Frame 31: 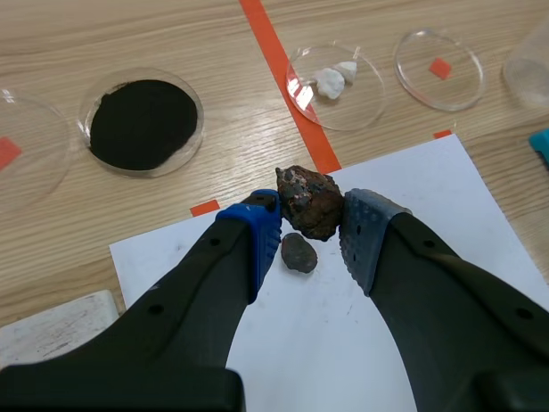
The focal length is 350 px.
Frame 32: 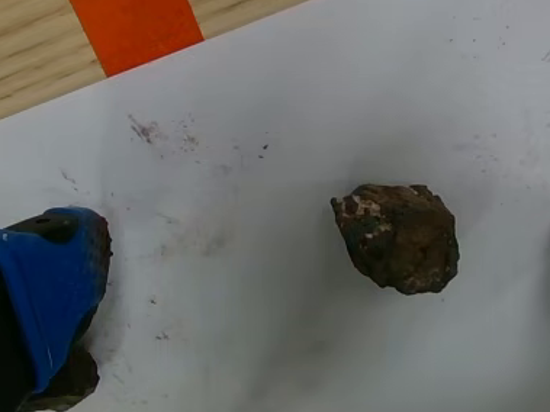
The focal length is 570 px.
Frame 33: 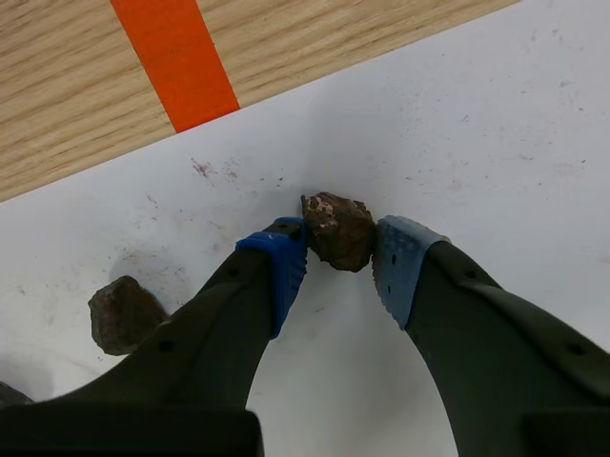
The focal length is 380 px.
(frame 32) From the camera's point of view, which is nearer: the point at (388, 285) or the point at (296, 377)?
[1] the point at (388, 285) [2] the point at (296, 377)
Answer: 1
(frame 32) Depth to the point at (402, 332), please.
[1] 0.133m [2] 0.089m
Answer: 1
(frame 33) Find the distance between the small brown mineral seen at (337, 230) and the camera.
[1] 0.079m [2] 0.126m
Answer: 2
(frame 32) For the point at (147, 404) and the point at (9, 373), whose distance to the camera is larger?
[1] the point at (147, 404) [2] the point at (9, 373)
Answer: 1
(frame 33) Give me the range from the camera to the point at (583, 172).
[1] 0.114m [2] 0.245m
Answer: 1
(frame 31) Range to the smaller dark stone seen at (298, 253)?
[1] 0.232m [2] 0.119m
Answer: 1
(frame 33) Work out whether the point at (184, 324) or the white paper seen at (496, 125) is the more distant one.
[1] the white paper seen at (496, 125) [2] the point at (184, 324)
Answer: 1
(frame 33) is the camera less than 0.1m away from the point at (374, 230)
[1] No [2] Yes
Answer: 1
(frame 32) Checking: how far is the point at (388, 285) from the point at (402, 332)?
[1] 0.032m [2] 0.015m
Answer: 1
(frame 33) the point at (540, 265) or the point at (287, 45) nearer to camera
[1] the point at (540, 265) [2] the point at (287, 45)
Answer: 2
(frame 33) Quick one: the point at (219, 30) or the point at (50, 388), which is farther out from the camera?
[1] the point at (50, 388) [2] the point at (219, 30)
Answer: 1
